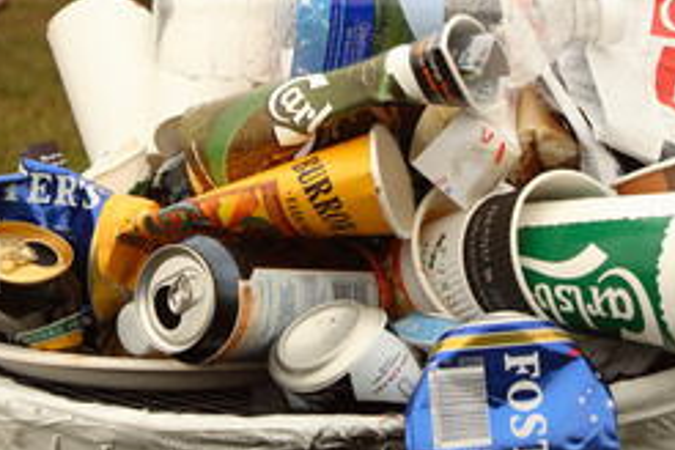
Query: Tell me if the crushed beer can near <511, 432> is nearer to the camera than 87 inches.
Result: Yes.
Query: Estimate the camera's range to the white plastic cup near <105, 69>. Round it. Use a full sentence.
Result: Seen from the camera, the white plastic cup near <105, 69> lies at a depth of 55 inches.
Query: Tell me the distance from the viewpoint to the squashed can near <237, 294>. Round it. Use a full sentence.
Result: In this image, the depth of the squashed can near <237, 294> is roughly 41 inches.
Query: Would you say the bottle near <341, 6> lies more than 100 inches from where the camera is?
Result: No.
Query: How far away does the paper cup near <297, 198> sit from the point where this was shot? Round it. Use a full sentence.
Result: Along the camera's viewing axis, the paper cup near <297, 198> is 42 inches out.
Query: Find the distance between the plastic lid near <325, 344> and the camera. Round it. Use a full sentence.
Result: The camera is separated from the plastic lid near <325, 344> by 41 inches.
